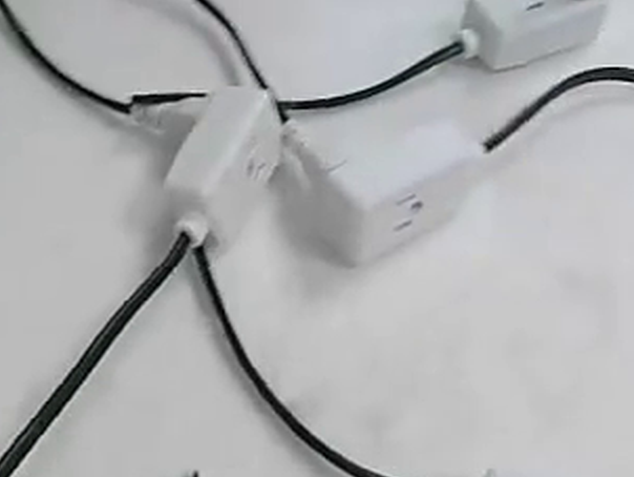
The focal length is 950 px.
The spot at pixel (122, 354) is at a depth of 26 centimeters.
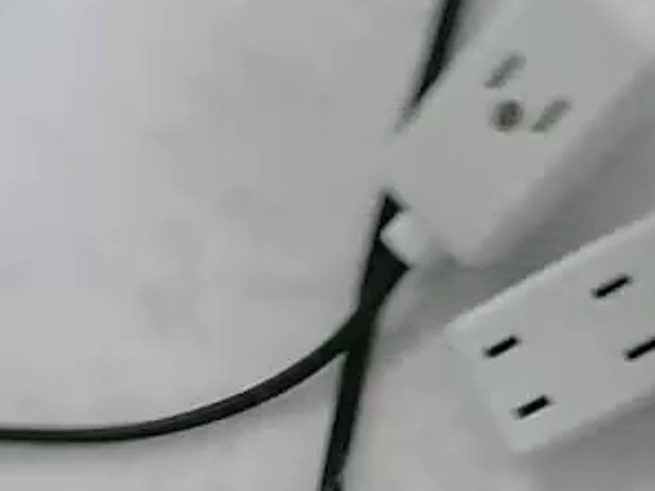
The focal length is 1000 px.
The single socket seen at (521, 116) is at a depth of 17 centimeters.
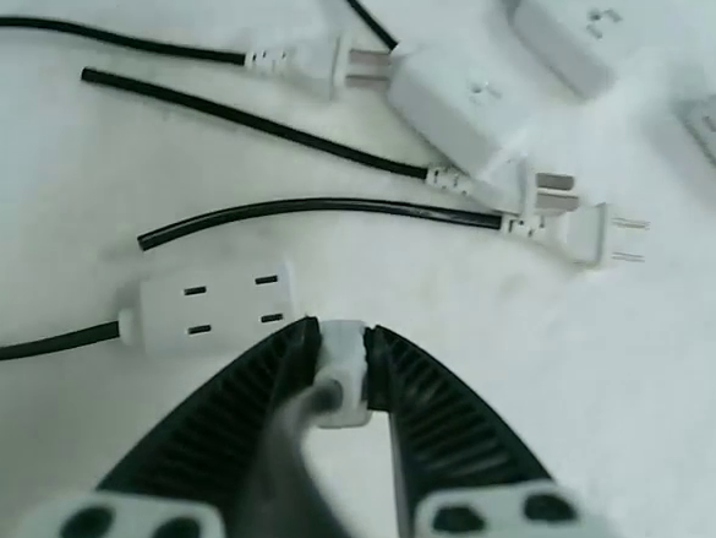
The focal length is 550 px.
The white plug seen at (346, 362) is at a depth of 12 centimeters.
